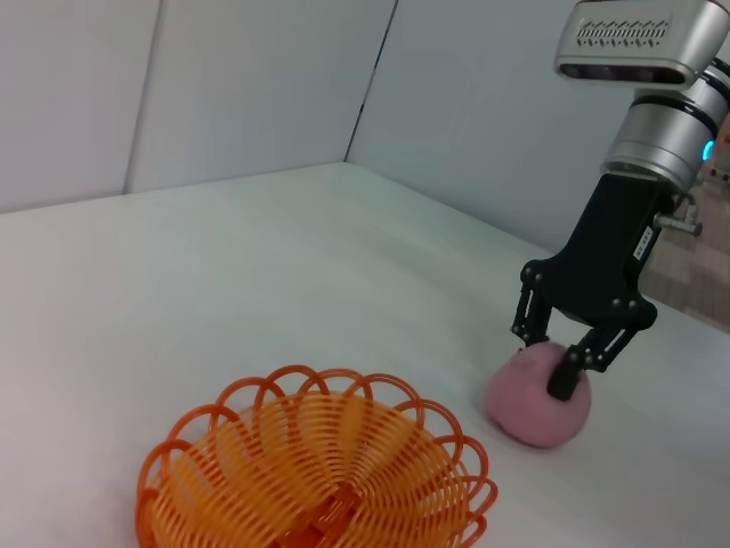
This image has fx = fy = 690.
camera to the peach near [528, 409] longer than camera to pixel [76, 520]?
Yes
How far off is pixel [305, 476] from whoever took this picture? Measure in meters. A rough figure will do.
0.31 meters
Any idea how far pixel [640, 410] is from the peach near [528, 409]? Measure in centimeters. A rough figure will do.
15 centimeters
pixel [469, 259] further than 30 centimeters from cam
Yes
